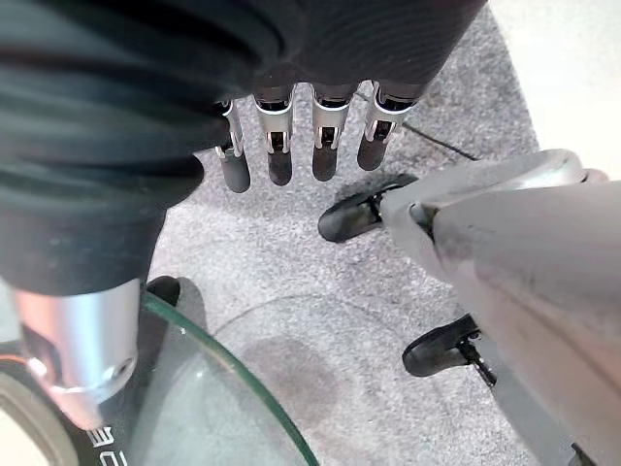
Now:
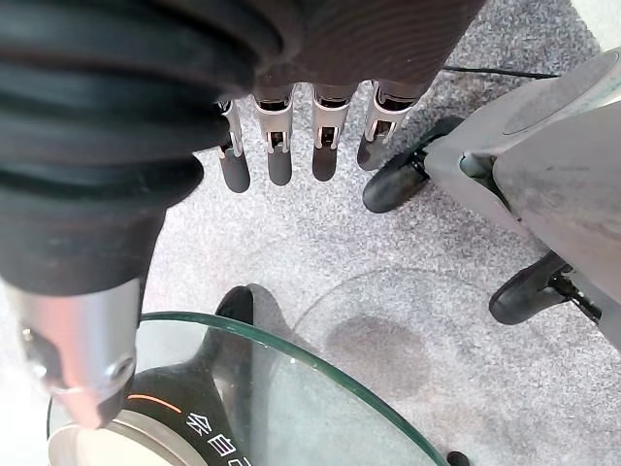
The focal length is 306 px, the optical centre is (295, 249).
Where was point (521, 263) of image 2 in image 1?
[438, 321]
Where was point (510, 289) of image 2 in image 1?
[424, 343]
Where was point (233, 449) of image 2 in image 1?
[110, 440]
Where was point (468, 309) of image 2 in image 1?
[383, 352]
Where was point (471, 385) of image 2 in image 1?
[368, 428]
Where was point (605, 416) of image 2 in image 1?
out of view
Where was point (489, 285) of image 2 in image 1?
[406, 334]
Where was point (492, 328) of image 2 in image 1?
[399, 375]
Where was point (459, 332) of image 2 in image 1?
[370, 373]
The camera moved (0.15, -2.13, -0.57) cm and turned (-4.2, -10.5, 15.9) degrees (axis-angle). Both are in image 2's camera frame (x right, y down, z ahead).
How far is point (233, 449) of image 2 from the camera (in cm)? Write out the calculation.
Match in image 1: (110, 440)
Lens distortion: small
Without the rotation = (110, 440) rotated by (4.2, 10.5, -15.9) degrees = (233, 429)
Disparity in y = 429 − 449 = -20 px
Pixels from centre = 429 − 249 = 180 px
Depth = (focal length × move down − pixels from centre × move ahead) / disparity = (306 × (-2.13) − 180 × (-0.57)) / (-20) = (-651.78 − (-102.6)) / (-20) = -549.18 / (-20) = 27.5 cm
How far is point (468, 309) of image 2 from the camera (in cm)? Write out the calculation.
Match in image 1: (383, 352)
Lens distortion: small
Without the rotation = (383, 352) rotated by (4.2, 10.5, -15.9) degrees = (469, 298)
Disparity in y = 298 − 309 = -11 px
Pixels from centre = 298 − 249 = 49 px
Depth = (focal length × move down − pixels from centre × move ahead) / disparity = (306 × (-2.13) − 49 × (-0.57)) / (-11) = (-651.78 − (-27.93)) / (-11) = -623.85 / (-11) = 56.7 cm
